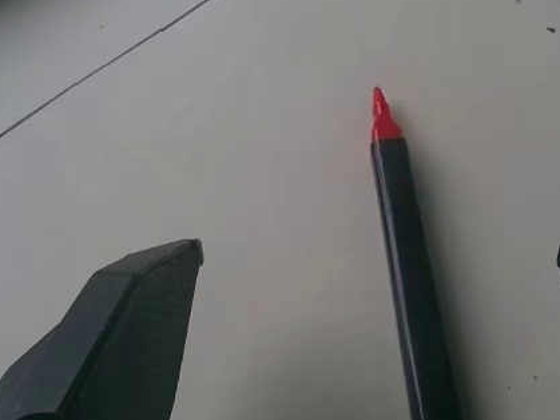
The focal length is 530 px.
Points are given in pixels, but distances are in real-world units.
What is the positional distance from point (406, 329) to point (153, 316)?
5.4cm

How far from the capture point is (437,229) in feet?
0.41

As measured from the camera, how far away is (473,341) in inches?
4.16

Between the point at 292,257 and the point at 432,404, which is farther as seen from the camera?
the point at 292,257

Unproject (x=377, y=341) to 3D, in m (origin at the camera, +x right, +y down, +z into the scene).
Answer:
(0.021, 0.028, 0.110)

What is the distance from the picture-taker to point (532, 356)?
10.1 centimetres

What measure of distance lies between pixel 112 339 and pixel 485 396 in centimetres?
7.2

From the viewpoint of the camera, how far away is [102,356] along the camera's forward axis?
0.07 metres

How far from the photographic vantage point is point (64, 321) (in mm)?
68

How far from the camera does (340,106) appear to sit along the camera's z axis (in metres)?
0.15

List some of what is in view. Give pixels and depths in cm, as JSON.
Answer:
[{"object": "marker", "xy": [412, 310], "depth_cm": 10.9}]

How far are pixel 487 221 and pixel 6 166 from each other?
0.442 feet

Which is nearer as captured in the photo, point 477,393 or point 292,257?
point 477,393

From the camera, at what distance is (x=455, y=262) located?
11.7 cm

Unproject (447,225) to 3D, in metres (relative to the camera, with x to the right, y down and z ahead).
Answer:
(0.040, 0.004, 0.124)

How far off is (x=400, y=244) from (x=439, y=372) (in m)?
0.03

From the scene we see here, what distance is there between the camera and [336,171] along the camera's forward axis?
139mm

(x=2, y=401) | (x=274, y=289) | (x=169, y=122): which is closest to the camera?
(x=2, y=401)
